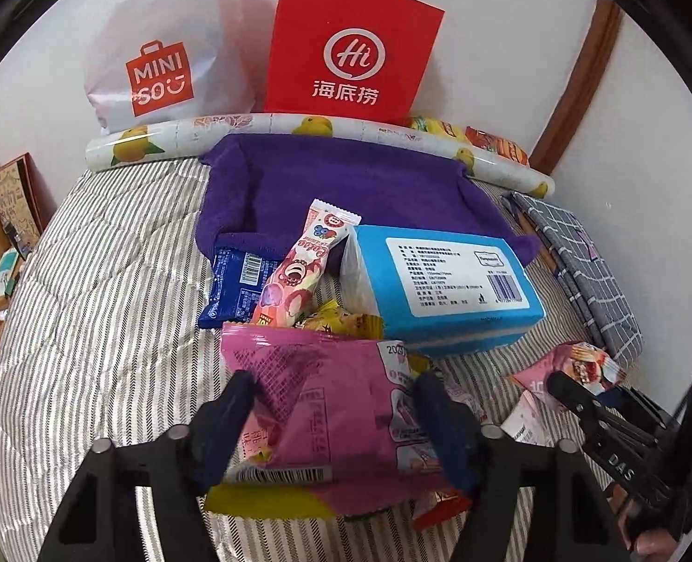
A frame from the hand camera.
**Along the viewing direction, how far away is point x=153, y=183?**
278mm.

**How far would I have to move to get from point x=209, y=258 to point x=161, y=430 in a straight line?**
124mm.

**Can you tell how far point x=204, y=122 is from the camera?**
288mm.

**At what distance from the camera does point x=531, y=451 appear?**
61mm.

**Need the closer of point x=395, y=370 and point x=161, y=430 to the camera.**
Point x=395, y=370.

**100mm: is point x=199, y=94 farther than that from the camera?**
Yes.

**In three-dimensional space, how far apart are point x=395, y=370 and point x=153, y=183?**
348mm.

